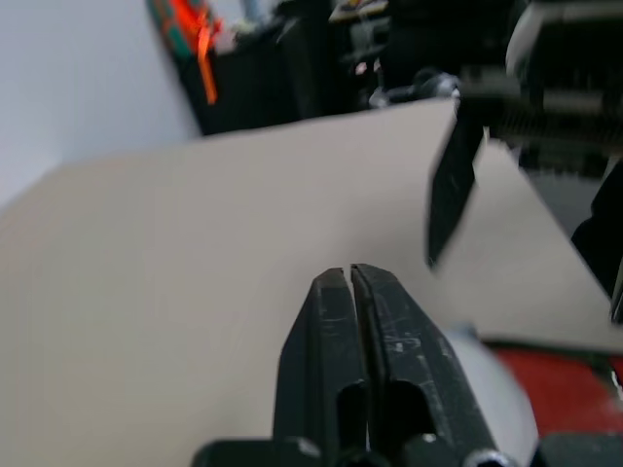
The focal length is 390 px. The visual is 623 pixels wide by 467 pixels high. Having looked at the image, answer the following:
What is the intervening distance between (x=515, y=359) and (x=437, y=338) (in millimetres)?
181

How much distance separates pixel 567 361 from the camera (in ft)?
0.680

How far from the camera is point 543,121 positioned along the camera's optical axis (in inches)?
6.02

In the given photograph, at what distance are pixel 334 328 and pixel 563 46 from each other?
134 millimetres

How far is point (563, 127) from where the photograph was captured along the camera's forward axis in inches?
5.95

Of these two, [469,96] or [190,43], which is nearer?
[469,96]

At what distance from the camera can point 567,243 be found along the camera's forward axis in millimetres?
291

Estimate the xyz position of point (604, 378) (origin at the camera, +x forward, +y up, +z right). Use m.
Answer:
(0.195, -0.074, 0.151)

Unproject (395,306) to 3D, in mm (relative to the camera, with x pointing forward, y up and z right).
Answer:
(75, -14, 16)

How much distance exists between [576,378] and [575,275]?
9.4cm

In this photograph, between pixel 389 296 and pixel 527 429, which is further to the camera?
pixel 527 429

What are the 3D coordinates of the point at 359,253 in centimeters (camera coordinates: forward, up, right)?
(32.0, -1.5, 4.0)

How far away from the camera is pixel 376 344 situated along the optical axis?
0.067 meters

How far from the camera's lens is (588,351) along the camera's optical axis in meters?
0.209

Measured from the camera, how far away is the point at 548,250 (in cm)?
28.8

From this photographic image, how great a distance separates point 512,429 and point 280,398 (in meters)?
0.111

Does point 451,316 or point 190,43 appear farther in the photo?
point 190,43

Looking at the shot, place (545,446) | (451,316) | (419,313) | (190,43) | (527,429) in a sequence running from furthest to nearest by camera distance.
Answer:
(190,43), (451,316), (527,429), (419,313), (545,446)

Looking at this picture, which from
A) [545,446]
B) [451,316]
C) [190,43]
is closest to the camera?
[545,446]

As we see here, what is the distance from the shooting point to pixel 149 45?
98.7 cm

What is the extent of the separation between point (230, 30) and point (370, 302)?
106.7cm

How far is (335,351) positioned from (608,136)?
0.149m

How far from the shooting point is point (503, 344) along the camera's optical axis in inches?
8.93
